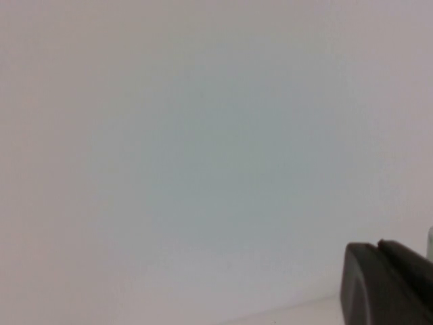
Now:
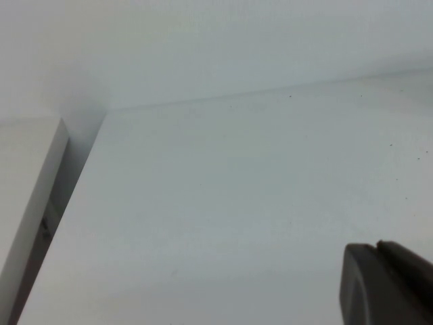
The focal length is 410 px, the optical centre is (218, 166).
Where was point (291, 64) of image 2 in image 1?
[261, 295]
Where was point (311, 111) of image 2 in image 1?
out of view
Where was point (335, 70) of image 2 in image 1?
[302, 294]
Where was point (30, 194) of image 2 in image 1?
out of view
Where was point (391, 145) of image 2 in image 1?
out of view
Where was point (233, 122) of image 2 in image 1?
out of view
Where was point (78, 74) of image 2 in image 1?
out of view
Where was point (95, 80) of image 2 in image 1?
out of view
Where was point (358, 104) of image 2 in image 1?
out of view
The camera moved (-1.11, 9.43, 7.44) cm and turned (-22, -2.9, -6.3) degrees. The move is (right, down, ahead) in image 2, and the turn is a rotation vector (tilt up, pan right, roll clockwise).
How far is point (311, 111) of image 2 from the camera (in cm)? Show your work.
In image 1: out of view, so can't triangulate
Depth ≈ 51.7 cm
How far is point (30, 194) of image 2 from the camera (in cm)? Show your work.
In image 1: out of view, so can't triangulate
Depth ≈ 44.3 cm
